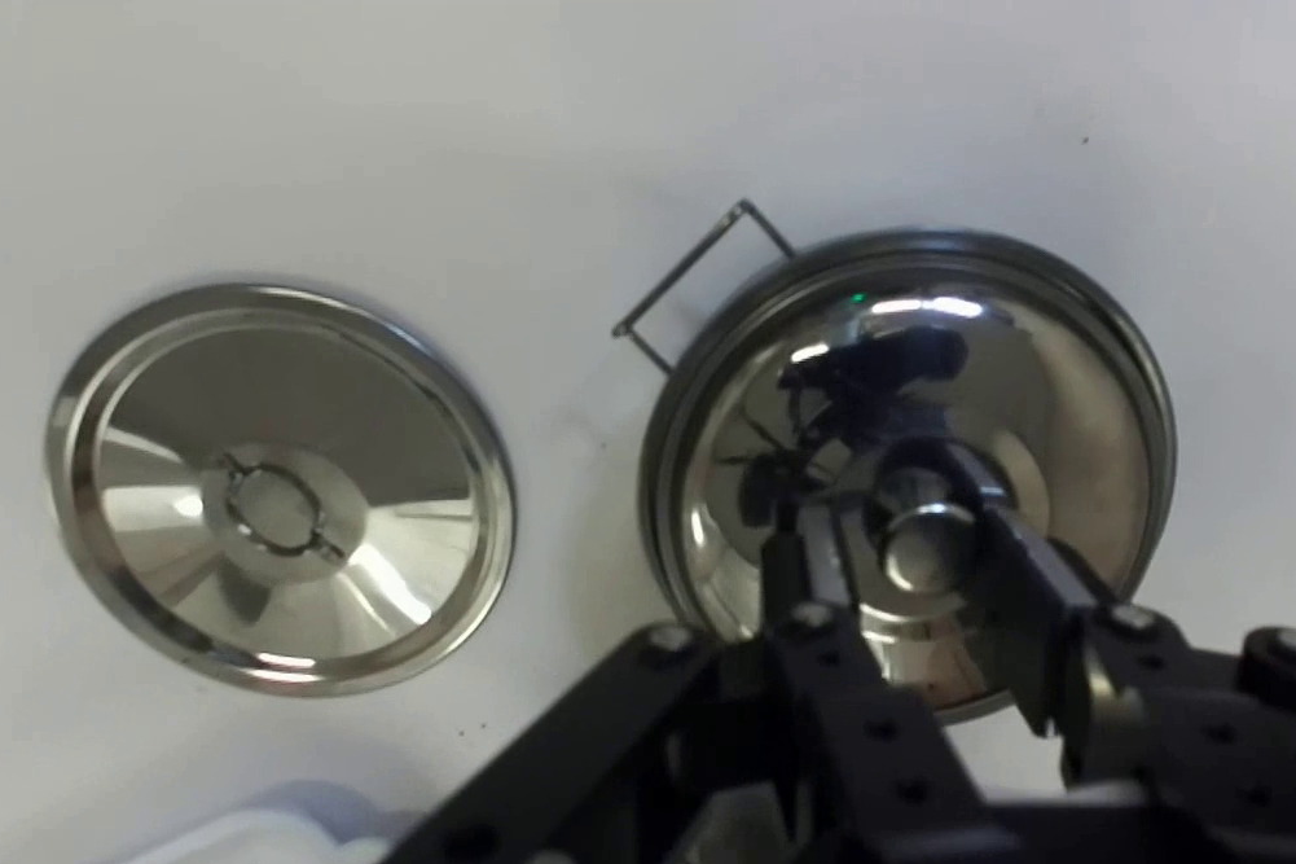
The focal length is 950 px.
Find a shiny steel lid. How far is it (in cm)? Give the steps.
Location: (279, 464)
Opposite edges: (48, 467), (513, 513)
Apparent size = √((513 - 48)² + (513 - 467)²) = 467 px
True size ≈ 10.1 cm
Depth = focal length · true size / apparent size = 950 · 10.1 / 467 = 20.5 cm
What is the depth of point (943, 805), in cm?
8.7
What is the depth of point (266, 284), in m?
0.20
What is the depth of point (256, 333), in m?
0.20
